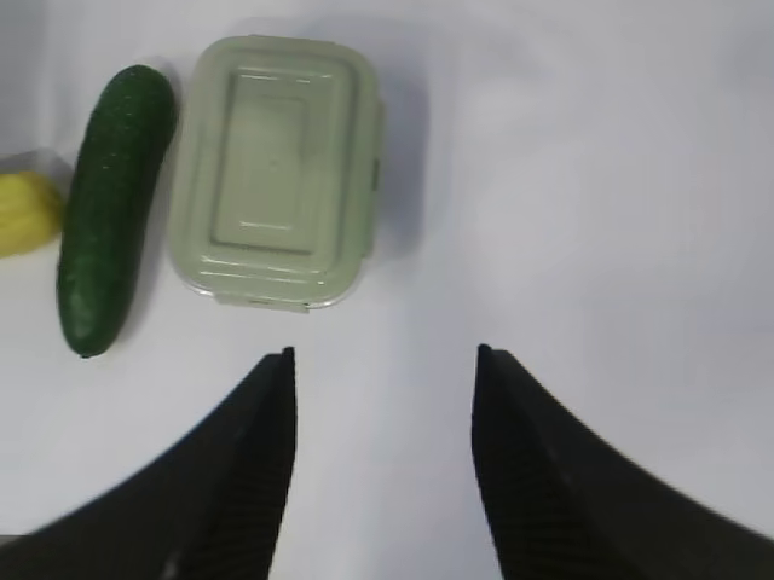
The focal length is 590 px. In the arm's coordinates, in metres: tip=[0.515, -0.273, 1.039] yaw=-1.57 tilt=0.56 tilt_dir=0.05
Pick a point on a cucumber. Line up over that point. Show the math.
Cucumber: at (113, 206)
Spot straight below the gripper: (387, 363)
Error right in the picture ≈ -0.151 m
Error up in the picture ≈ 0.088 m
Picture right, in the arm's axes = (cos(yaw), sin(yaw)) = (cos(-1.57), sin(-1.57)) = (0.001, -1.000)
Picture up, in the arm's axes = (-sin(yaw), cos(yaw)) = (1.000, 0.001)
Move = error right * picture right + error up * picture up = -0.151 * (0.001, -1.000) + 0.088 * (1.000, 0.001) = (0.088, 0.151) m
Goal = tip + move = (0.515, -0.273) + (0.088, 0.151) = (0.603, -0.122) m
Length of the move = sqrt(0.088^2 + 0.151^2) = 0.175 m
Lined up before the move (within 0.02 m)? 0.175 >= 0.02, so no
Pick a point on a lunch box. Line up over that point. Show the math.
Lunch box: at (276, 169)
Spot straight below the gripper: (387, 363)
Error right in the picture ≈ -0.057 m
Error up in the picture ≈ 0.102 m
Picture right, in the arm's axes = (cos(yaw), sin(yaw)) = (cos(-1.57), sin(-1.57)) = (0.001, -1.000)
Picture up, in the arm's axes = (-sin(yaw), cos(yaw)) = (1.000, 0.001)
Move = error right * picture right + error up * picture up = -0.057 * (0.001, -1.000) + 0.102 * (1.000, 0.001) = (0.102, 0.057) m
Goal = tip + move = (0.515, -0.273) + (0.102, 0.057) = (0.617, -0.216) m
Length of the move = sqrt(0.102^2 + 0.057^2) = 0.117 m
Lined up before the move (within 0.02 m)? 0.117 >= 0.02, so no
